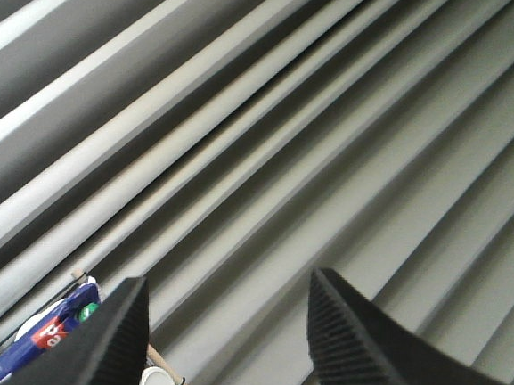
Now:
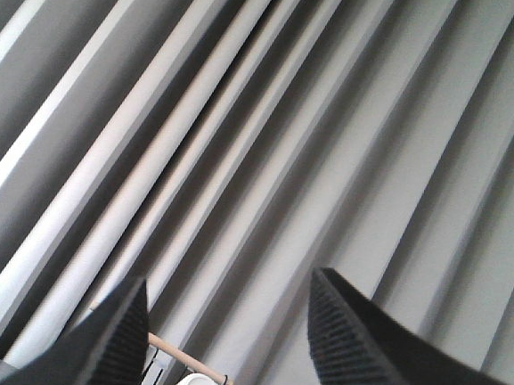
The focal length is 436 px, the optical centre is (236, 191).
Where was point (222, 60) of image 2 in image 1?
[260, 74]
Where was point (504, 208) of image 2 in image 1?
[480, 290]
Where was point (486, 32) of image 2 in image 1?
[505, 123]
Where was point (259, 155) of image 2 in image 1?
[269, 174]
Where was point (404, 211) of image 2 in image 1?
[390, 266]
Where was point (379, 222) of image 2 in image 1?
[364, 270]
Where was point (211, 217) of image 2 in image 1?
[208, 219]
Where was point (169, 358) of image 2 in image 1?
hidden
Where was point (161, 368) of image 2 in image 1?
hidden
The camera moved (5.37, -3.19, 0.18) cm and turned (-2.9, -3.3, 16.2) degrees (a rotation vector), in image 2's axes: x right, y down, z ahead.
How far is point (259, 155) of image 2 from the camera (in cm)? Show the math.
Same point in image 1: (269, 174)
Lens distortion: small
With the camera's turn undone = (269, 174) rotated by (2.9, 3.3, -16.2) degrees = (285, 140)
Shift in x = 285 − 259 = 26 px
Pixels from centre = 285 − 236 = 49 px
Depth = (focal length × move right − pixels from centre × move ahead) / shift = (436 × 5.37 − 49 × 0.18) / 26 = (2341.32 − 8.82) / 26 = 2332.5 / 26 = 89.7 cm
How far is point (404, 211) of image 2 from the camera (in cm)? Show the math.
Same point in image 1: (390, 266)
Lens distortion: small
With the camera's turn undone = (390, 266) rotated by (2.9, 3.3, -16.2) degrees = (430, 195)
Shift in x = 430 − 404 = 26 px
Pixels from centre = 430 − 236 = 194 px
Depth = (focal length × move right − pixels from centre × move ahead) / shift = (436 × 5.37 − 194 × 0.18) / 26 = (2341.32 − 34.92) / 26 = 2306.4 / 26 = 88.7 cm
